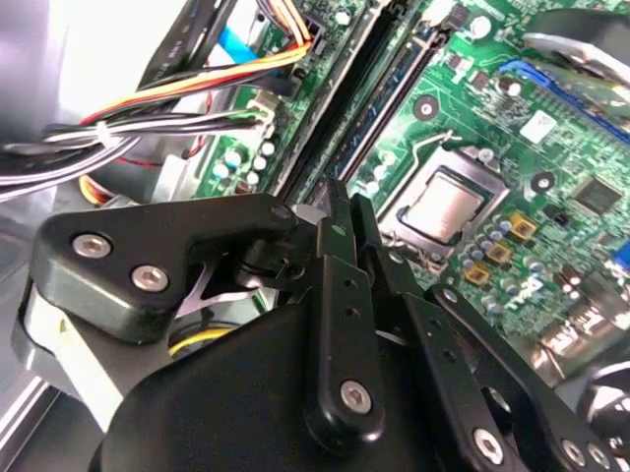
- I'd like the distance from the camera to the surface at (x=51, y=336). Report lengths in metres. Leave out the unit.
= 0.077
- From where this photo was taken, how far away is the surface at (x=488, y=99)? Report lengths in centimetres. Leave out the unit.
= 17.9
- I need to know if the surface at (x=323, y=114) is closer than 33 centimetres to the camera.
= yep
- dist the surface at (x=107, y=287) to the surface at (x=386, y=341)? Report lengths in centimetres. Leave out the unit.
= 6.2
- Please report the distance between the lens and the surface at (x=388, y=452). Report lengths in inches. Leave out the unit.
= 2.6
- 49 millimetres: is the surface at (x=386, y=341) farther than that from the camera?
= yep
